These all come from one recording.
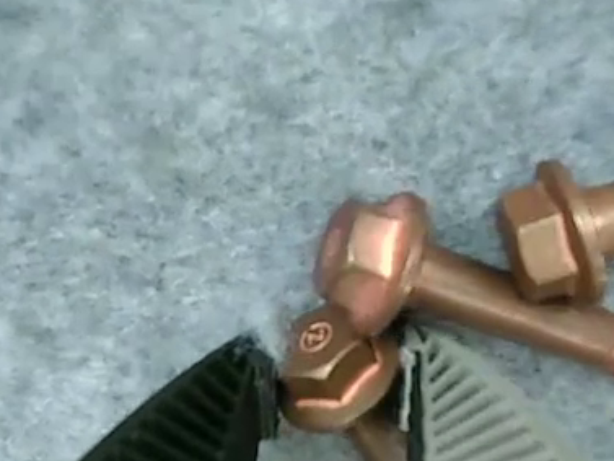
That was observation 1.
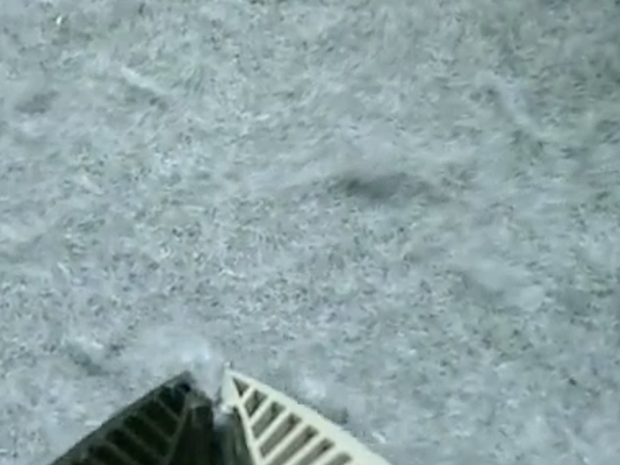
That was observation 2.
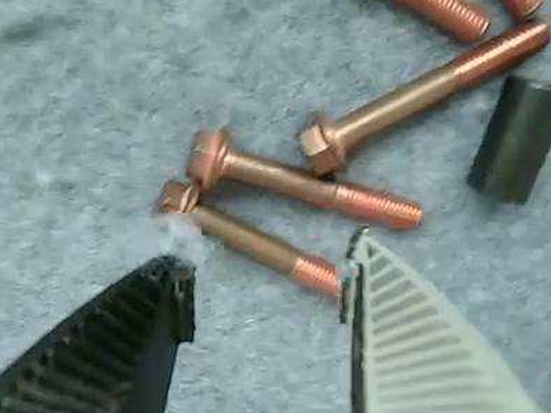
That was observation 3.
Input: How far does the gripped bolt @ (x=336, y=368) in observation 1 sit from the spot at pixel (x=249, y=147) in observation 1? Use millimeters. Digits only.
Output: 34
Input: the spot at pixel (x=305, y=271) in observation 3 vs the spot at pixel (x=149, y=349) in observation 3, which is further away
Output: spot at pixel (x=305, y=271) in observation 3
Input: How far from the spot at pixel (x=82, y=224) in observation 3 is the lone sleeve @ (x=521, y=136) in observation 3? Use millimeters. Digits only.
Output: 135
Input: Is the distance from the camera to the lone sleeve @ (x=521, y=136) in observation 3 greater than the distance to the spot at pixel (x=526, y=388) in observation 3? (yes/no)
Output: no
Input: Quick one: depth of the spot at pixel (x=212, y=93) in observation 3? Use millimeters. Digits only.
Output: 188
